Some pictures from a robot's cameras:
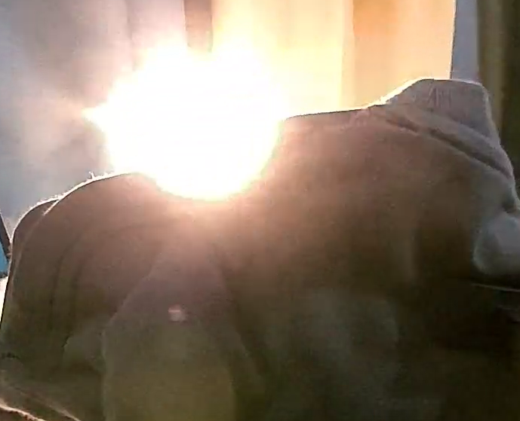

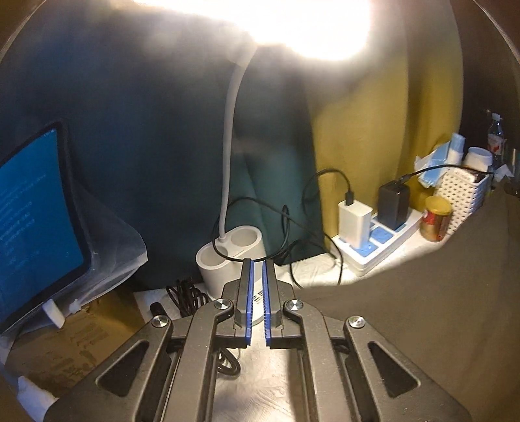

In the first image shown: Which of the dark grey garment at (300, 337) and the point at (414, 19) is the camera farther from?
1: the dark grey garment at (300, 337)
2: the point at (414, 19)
2
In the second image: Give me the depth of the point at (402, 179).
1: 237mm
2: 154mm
1
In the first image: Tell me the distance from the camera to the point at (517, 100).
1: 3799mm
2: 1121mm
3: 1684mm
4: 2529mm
2
